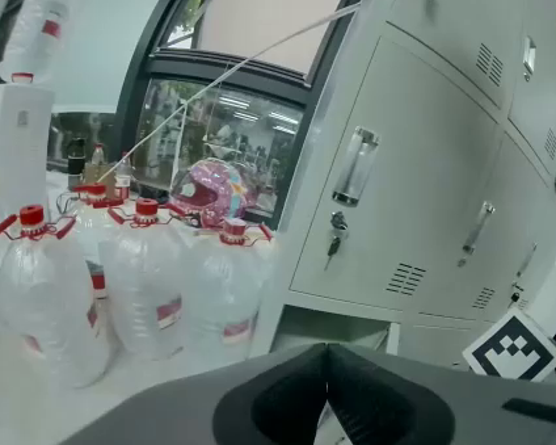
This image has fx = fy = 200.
**How far away does the spot at pixel x=319, y=194 sit from the point where this was shot? Tell me briefly.**
Somewhere near 28.3 centimeters.

**Roughly how far is the spot at pixel x=171, y=117 from the spot at pixel x=319, y=194 in the actual scene? Tell me briefly.**
Close to 71.0 centimeters.

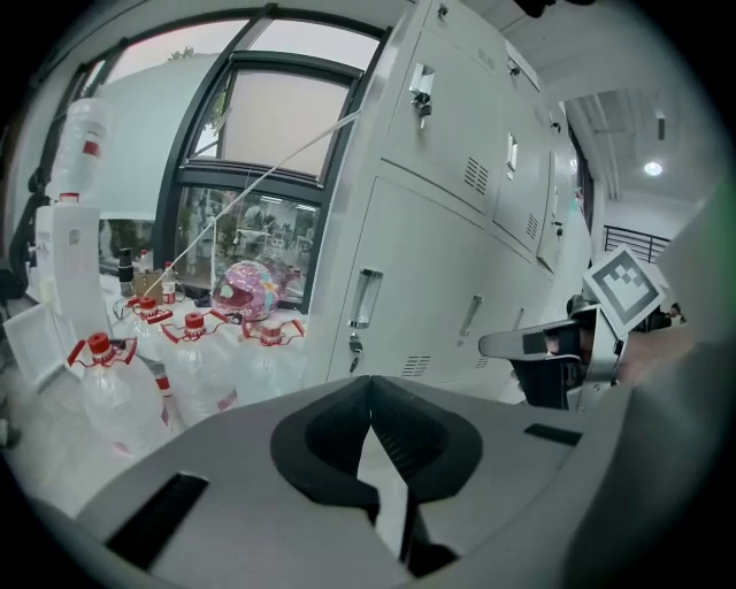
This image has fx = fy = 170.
**How far away does the spot at pixel x=228, y=237 sit from the point where this was shot? Tell me briefly.**
Somewhere near 85.5 centimeters.

**Roughly how far is the spot at pixel x=228, y=237 from the spot at pixel x=355, y=342 in the actual scene? Tell me briefly.**
Close to 105.7 centimeters.

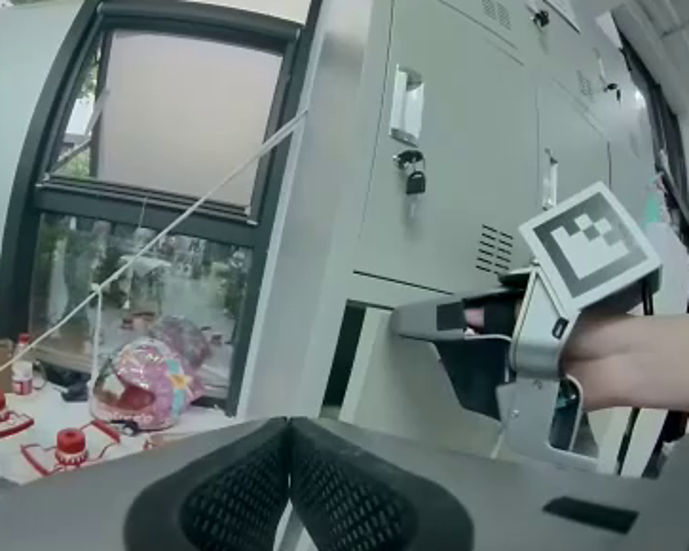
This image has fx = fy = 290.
**How far away does the spot at pixel x=342, y=270 sit from the point where this was shot? Tell me briefly.**
Somewhere near 32.9 centimeters.

**Roughly how far is the spot at pixel x=342, y=270 from the spot at pixel x=479, y=295 in the actual scene? Tell me briefly.**
Close to 16.0 centimeters.

